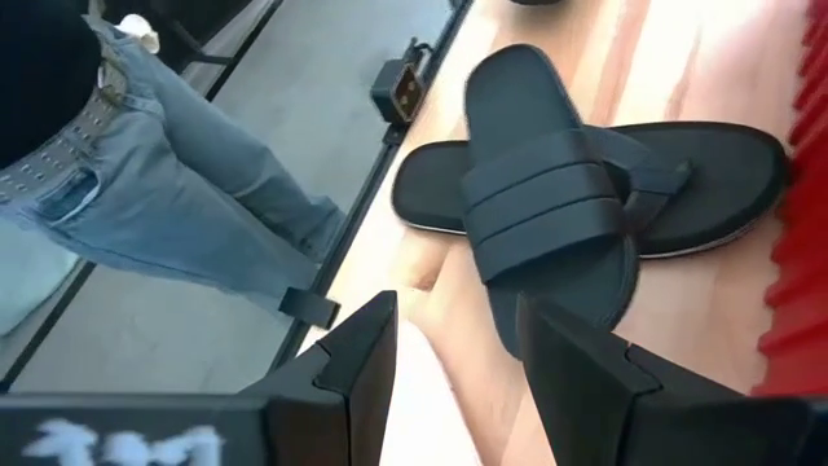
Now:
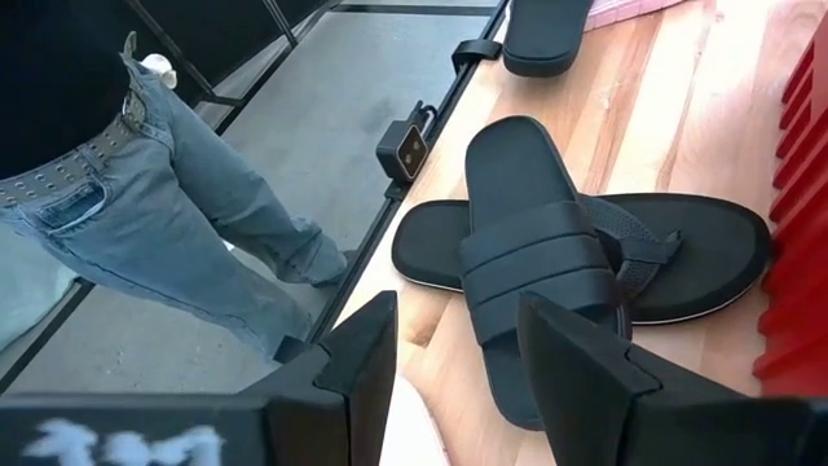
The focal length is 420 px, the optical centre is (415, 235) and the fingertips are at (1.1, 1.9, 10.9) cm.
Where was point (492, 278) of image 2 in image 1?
[494, 214]
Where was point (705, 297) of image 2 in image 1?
[719, 225]
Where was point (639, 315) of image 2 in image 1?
[648, 247]
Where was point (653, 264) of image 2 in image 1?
[663, 195]
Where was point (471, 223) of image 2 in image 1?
[472, 160]
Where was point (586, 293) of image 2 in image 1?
[593, 223]
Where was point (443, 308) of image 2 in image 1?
[445, 252]
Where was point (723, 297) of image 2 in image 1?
[737, 225]
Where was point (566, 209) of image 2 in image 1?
[570, 137]
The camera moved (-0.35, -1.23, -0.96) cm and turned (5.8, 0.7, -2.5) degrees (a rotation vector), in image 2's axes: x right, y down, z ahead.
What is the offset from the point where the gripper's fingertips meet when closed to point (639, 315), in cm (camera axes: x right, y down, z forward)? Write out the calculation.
Same point in image 1: (648, 247)
Lens distortion: small, but the shift is too small to rely on once the turn is undone
Depth by eye ≈ 29.7 cm
Right of the camera ≈ 16.0 cm
Down from the camera ≈ 5.7 cm
From the fingertips = (right, down, depth) - fingertips = (16.0, 5.7, 29.7) - (1.1, 1.9, 10.9) = (14.9, 3.8, 18.8) cm
Is that point where the fingertips would close? no
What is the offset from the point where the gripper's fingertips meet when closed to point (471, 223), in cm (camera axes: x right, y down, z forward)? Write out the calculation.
Same point in image 1: (472, 160)
Lens distortion: small
Without the rotation = (472, 160) rotated by (-5.8, -0.7, 2.5) degrees = (468, 206)
Parallax in y = 206 - 223 = -17 px
Pixels from centre = 206 - 235 = -29 px
Depth = (focal length × move down - pixels from centre × move ahead) / parallax = (420 × (-1.23) - (-29) × (-0.96)) / (-17) = (-516.6 - 27.84) / (-17) = -544.44 / (-17) = 32.0 cm
Right of the camera = (x - centre x) × depth / focal length = (471 - 415) × 32.0 / 420 = 4.3 cm
Down from the camera = (y - centre y) × depth / focal length = (223 - 235) × 32.0 / 420 = -0.9 cm
From the fingertips = (right, down, depth) - fingertips = (4.3, -0.9, 32.0) - (1.1, 1.9, 10.9) = (3.2, -2.8, 21.1) cm
Is that point where the fingertips would close? no
